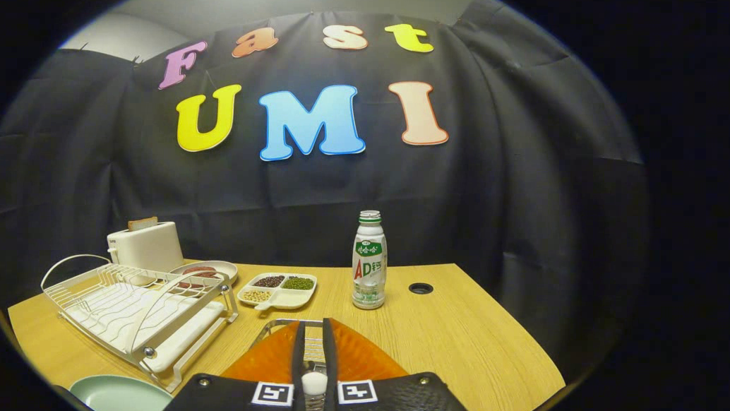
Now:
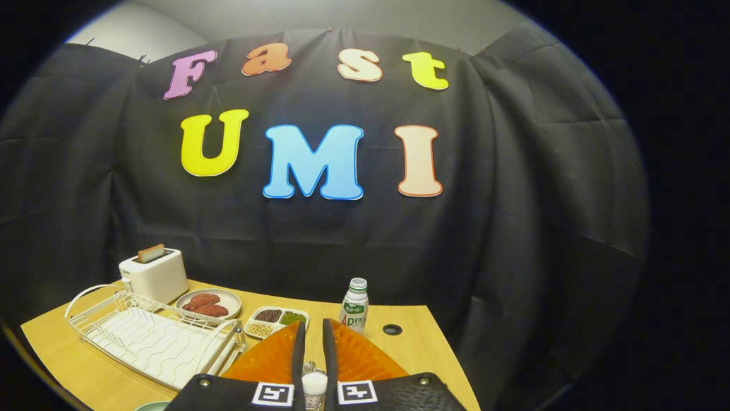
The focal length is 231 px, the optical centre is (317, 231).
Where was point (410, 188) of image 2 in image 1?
[414, 137]
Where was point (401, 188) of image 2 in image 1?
[404, 138]
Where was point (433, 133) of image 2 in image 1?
[428, 86]
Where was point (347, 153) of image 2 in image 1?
[343, 109]
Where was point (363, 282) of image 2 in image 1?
[375, 212]
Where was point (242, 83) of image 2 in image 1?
[233, 64]
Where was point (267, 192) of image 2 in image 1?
[264, 155]
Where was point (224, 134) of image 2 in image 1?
[219, 109]
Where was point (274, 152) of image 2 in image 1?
[269, 117]
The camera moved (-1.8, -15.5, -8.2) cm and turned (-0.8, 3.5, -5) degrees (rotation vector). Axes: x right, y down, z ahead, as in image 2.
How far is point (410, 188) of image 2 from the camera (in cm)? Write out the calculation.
Same point in image 1: (414, 137)
Lens distortion: too large to triangulate
Depth ≈ 74.3 cm
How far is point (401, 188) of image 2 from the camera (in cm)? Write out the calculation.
Same point in image 1: (404, 138)
Lens distortion: too large to triangulate
Depth ≈ 74.7 cm
